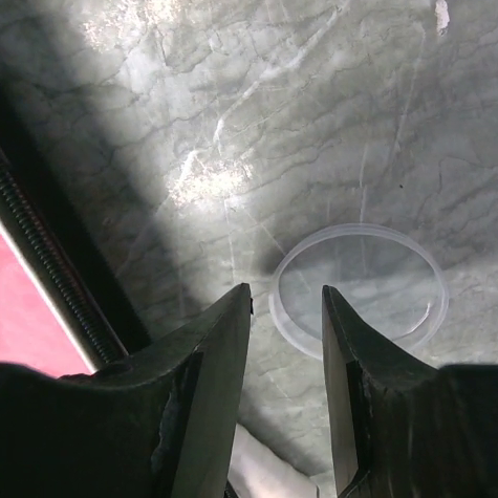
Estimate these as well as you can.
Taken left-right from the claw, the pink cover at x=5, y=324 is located 9 cm left.
